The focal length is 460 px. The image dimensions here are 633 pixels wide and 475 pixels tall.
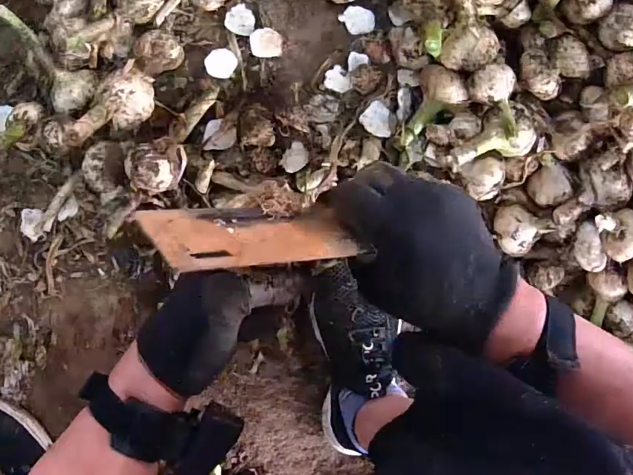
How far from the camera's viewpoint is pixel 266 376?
49.9 centimetres

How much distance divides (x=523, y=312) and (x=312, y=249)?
0.439ft

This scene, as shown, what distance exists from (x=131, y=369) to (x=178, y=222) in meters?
0.105

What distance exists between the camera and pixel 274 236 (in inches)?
9.28

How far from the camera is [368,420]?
0.404m

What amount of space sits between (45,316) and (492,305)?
0.476 meters

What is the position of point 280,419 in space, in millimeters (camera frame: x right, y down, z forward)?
(-41, 213, 506)

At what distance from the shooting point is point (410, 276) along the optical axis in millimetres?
258

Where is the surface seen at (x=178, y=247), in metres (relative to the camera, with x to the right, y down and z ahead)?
(-0.062, 0.004, 0.202)

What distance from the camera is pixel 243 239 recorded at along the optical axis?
22.4 centimetres

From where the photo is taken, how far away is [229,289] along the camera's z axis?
25.7 centimetres

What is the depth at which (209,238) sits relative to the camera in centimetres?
21.5

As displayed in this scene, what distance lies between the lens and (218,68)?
44.2cm

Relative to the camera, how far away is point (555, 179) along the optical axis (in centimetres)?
43.4

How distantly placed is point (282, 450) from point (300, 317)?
168 mm

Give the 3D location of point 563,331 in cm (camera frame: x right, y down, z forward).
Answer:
(15.2, 5.3, 24.6)
